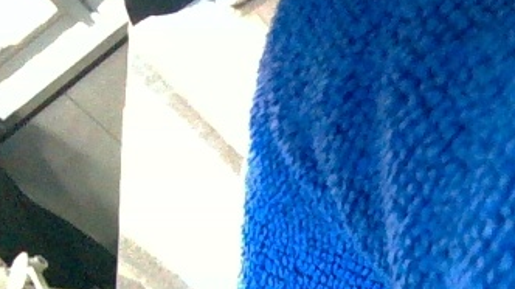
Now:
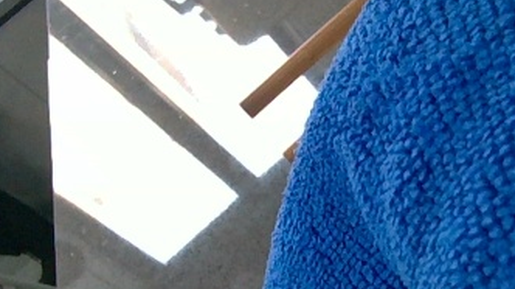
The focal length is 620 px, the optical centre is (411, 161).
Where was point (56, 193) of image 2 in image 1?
[122, 233]
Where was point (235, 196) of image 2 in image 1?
hidden
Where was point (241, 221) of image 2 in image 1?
hidden
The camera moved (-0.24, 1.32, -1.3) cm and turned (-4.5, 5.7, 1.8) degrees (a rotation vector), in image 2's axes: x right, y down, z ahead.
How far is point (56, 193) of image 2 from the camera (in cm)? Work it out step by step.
Same point in image 1: (122, 233)
Lens distortion: small
With the camera's turn undone = (122, 233) rotated by (4.5, -5.7, -1.8) degrees = (47, 197)
Parallax in x = 47 - 56 = -9 px, too small to triangulate
Depth ≈ 79.5 cm
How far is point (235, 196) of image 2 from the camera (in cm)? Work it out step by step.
Same point in image 1: hidden, so can't triangulate
Depth ≈ 58.6 cm
